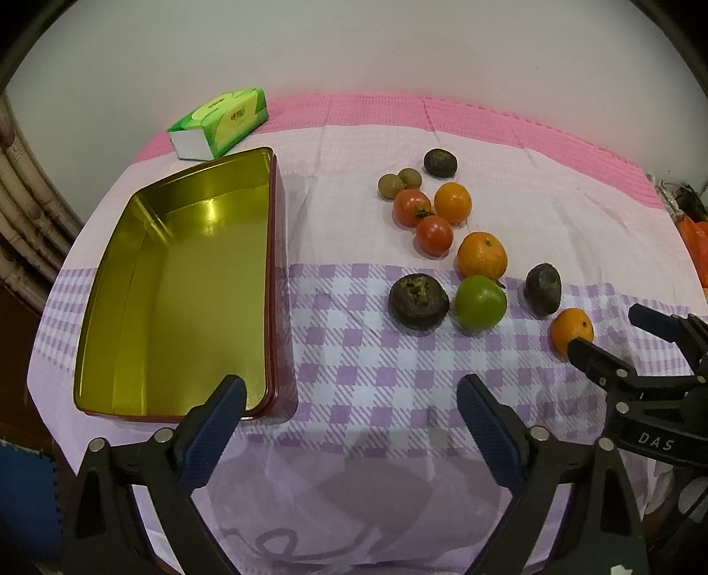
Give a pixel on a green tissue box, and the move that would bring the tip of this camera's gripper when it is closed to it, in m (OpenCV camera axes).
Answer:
(221, 122), offset (-0.176, -0.276, 0.148)

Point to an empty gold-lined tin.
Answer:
(177,283)

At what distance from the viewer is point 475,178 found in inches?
10.40

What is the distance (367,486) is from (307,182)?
27.4cm

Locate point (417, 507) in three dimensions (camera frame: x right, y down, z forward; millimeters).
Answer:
(39, 126, 128)

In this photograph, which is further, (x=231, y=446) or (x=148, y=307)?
(x=148, y=307)

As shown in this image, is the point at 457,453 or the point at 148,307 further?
the point at 148,307

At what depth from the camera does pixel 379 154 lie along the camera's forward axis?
0.29 meters

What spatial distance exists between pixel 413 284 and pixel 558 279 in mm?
126

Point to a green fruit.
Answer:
(480, 305)

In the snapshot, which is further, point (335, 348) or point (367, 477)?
point (335, 348)

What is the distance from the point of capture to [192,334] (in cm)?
18.9

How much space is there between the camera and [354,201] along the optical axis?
0.25 m

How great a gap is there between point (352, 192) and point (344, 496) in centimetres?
25.3

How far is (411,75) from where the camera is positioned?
1.142 feet

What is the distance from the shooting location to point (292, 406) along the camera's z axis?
15.3 cm

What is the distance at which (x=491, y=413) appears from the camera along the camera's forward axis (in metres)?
0.08

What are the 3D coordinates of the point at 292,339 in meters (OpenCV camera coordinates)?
(-0.042, 0.027, 0.186)

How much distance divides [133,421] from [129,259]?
18.1 cm

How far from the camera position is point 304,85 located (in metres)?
0.38
